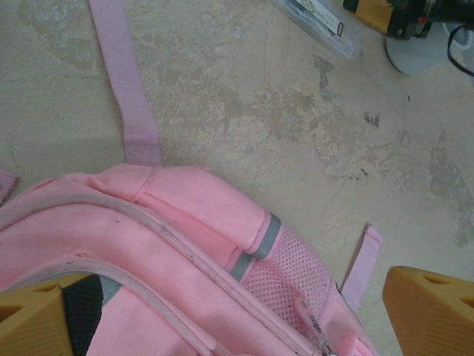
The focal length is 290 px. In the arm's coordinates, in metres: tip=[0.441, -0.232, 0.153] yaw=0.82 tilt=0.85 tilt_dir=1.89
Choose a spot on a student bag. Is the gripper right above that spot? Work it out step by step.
Student bag: pixel (148, 245)
Spot straight below the gripper: (176, 271)
Error right in the picture: about -0.014 m
Error up in the picture: about 0.013 m
Picture right, in the arm's axes = (cos(yaw), sin(yaw)) = (cos(0.82), sin(0.82)) = (0.682, 0.731)
Picture up, in the arm's axes = (-sin(yaw), cos(yaw)) = (-0.731, 0.682)
Move = error right * picture right + error up * picture up = -0.014 * (0.682, 0.731) + 0.013 * (-0.731, 0.682) = (-0.019, -0.001) m
Target = tip + move = (0.441, -0.232) + (-0.019, -0.001) = (0.422, -0.233) m
Length of the move = sqrt((-0.019)^2 + (-0.001)^2) = 0.019 m
Lined up (within 0.02 m)? 0.019 < 0.02, so yes
